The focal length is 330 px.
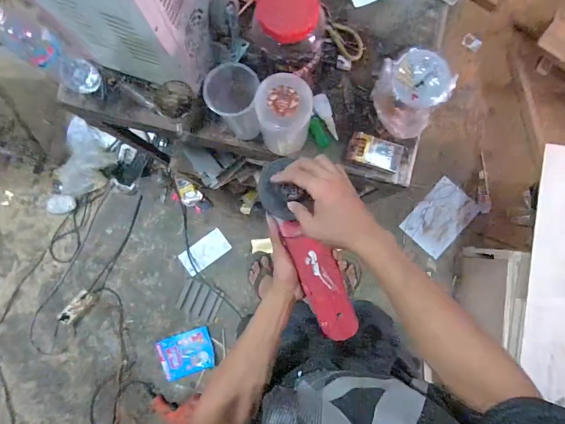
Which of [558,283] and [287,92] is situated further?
[558,283]

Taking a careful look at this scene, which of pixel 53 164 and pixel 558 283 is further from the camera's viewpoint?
pixel 53 164

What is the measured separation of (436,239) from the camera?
139.7 cm

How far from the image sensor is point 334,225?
0.398m

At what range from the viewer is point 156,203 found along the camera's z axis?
56.33 inches

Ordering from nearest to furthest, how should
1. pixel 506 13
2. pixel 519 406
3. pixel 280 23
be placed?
pixel 519 406 < pixel 280 23 < pixel 506 13

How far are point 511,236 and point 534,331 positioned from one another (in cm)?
40.0

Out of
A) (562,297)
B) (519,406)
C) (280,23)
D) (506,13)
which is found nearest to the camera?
(519,406)

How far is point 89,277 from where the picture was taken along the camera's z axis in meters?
1.405

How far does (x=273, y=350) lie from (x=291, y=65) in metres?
0.446

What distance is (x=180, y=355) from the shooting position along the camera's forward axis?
1393mm

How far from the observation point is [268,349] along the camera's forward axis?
459 millimetres

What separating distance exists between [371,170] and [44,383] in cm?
159.5

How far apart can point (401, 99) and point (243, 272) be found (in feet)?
3.485

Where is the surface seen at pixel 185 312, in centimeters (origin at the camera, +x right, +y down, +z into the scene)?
(-41.1, 42.7, 138.6)

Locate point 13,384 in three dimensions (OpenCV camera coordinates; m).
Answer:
(-1.139, 0.736, 1.400)

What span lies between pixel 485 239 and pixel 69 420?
195.0cm

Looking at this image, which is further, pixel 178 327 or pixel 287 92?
pixel 178 327

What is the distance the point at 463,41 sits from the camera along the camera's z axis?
1.464 metres

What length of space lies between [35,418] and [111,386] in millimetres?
329

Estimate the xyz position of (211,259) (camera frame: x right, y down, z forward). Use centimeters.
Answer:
(-30.3, 20.6, 140.9)

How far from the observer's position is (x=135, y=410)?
1385mm

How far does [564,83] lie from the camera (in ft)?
4.521
